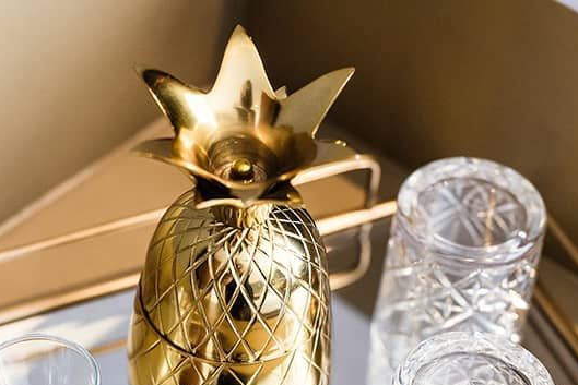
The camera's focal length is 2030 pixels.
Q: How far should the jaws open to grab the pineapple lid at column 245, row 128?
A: 9.3 cm.
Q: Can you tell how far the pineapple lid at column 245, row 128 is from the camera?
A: 88.1 cm.
